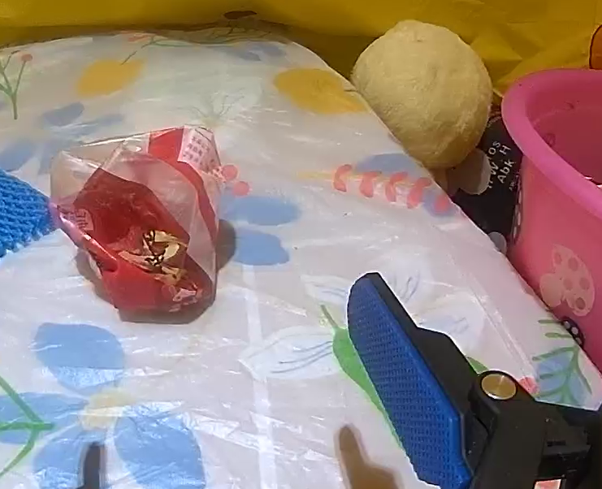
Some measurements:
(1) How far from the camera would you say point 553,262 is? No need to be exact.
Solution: 23 centimetres
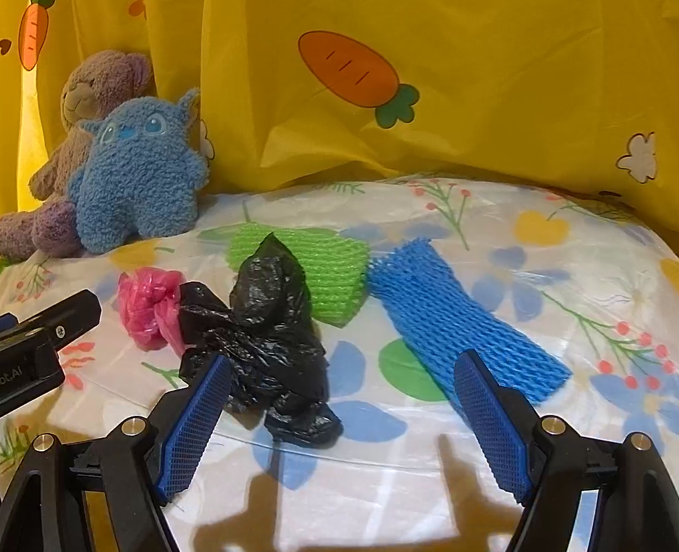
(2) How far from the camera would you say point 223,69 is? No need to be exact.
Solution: 30 centimetres
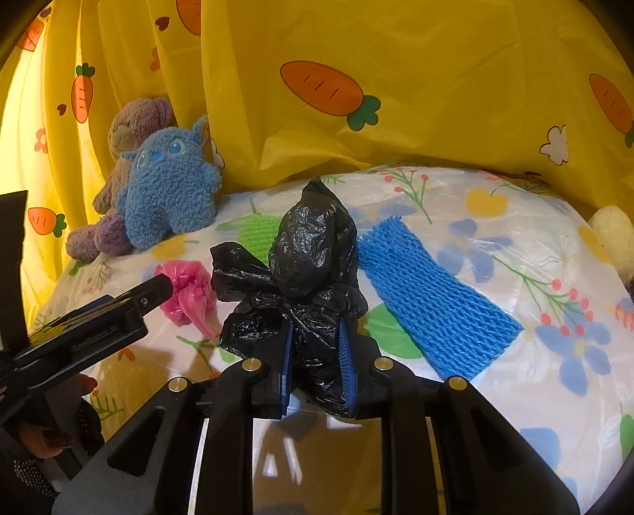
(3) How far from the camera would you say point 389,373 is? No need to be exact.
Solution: 7 centimetres
